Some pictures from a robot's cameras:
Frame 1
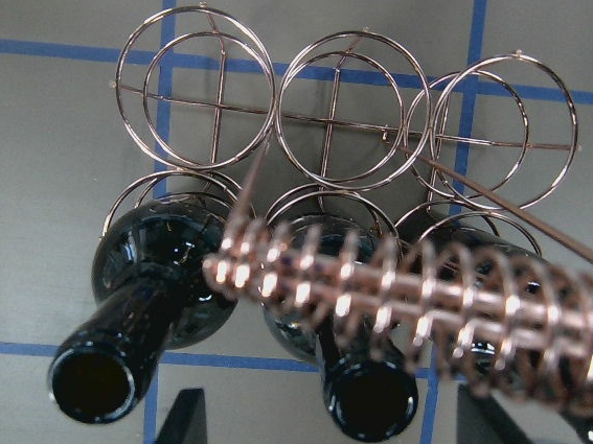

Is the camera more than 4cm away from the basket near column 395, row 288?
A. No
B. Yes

B.

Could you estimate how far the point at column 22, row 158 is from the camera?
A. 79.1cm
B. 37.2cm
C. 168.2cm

B.

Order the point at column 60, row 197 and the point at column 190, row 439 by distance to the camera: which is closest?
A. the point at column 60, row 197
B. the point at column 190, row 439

B.

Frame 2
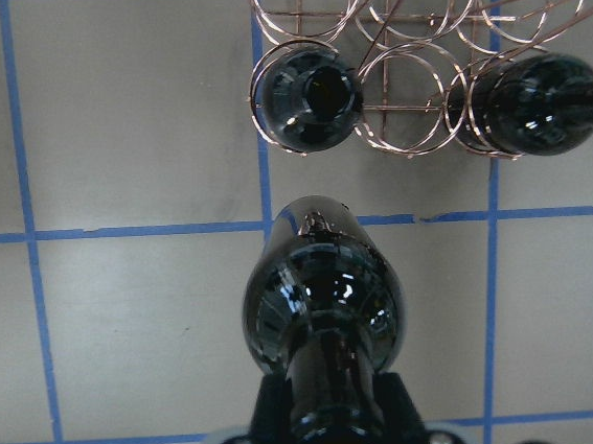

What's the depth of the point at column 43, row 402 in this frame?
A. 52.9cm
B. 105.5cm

A.

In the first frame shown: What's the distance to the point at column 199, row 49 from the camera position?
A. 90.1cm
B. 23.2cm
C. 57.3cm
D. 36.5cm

D.

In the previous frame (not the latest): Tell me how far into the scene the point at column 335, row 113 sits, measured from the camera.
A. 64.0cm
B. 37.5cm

B.

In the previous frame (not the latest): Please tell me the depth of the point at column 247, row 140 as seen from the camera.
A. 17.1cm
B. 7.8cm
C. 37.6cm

C.

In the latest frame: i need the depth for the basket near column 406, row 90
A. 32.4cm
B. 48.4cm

B.

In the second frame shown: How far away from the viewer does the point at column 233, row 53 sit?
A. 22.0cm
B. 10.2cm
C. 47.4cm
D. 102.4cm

C.

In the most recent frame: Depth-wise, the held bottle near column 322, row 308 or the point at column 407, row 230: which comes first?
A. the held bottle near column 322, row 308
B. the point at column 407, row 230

A.

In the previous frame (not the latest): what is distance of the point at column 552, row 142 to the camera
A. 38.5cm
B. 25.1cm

A.

